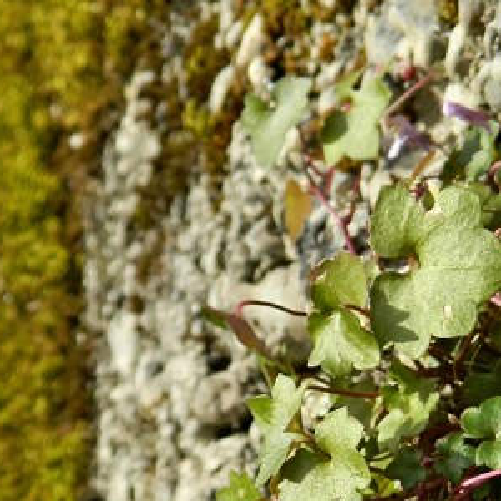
1. Next, the distance between the green leaf seen at [441, 277] and the spot at [406, 405]. (in centimeters) Number only.
3.6
2. Checking: how far is the spot at [458, 463] from the spot at [343, 473], in centimeters? Number only.
2.8
3. How far away does the green leaf seen at [441, 277] sit from the point where this was shot, in centimeters? Number only.
29.1
4. the camera and the spot at [458, 463] more than 50 cm apart?
No.
5. I want to know how far the spot at [406, 405] is from the camera. (in centimeters) Number only.
31.6
6. What is the depth value of the spot at [343, 473], in centimeters? Number only.
29.8
7. What's the camera depth reading for the spot at [353, 333], in centimeters? Number only.
30.4
